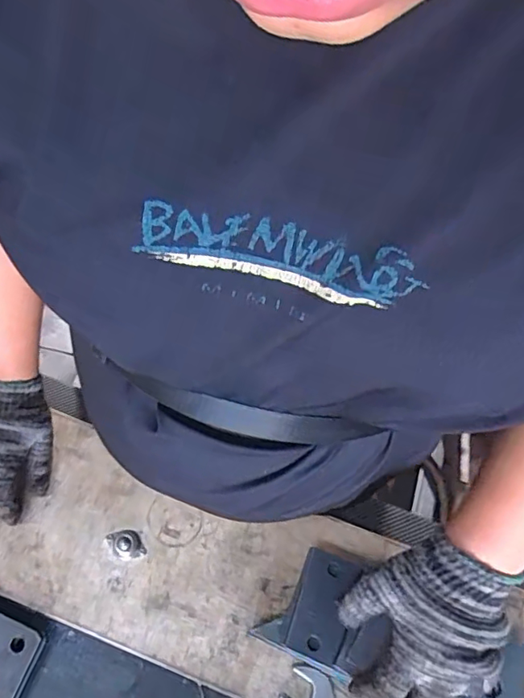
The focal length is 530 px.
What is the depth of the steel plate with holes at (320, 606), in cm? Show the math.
Endpoints: (339, 555), (310, 657)
Actual span ≈ 10.5 cm
Span in pixels = √((339 - 310)² + (657 - 555)²) = 106 px
Distance from the camera = focal length × actual span / span in pixels = 530 × 10.5 / 106 = 52.5 cm
